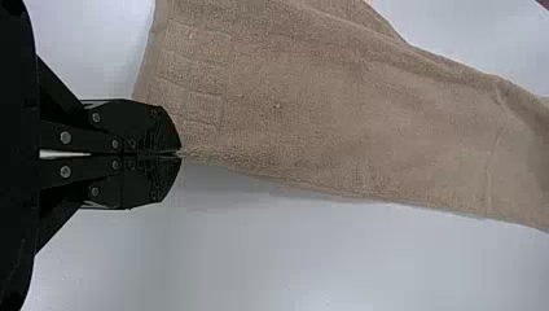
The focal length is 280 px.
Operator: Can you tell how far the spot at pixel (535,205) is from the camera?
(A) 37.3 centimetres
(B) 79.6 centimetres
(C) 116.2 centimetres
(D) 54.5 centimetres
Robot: (A)
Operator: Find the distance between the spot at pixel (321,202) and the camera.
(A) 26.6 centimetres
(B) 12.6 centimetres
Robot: (A)
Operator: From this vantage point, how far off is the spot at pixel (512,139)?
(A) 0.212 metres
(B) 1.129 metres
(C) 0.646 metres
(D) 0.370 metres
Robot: (D)
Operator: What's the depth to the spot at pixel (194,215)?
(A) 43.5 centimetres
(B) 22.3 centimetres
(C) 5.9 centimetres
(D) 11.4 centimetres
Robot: (B)
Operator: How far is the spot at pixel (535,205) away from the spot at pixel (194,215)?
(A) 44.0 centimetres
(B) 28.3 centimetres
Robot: (A)
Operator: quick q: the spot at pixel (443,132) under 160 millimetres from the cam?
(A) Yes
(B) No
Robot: (B)
